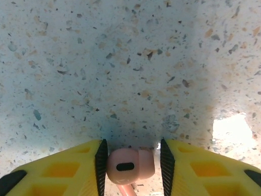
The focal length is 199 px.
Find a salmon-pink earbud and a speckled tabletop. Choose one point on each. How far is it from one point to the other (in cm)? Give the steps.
Salmon-pink earbud: pixel (130, 166), depth ≈ 8.2 cm
Speckled tabletop: pixel (120, 28), depth ≈ 7.9 cm
Difference in the image plane ≈ 5.6 cm
Depth difference = 8.2 − 7.9 = 0.3 cm
Straight-line distance = √(difference in the image plane² + depth difference²) = √(5.6² + 0.3²) = 5.6 cm
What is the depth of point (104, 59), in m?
0.084
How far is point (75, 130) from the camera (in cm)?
9.6
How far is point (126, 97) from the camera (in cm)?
8.8
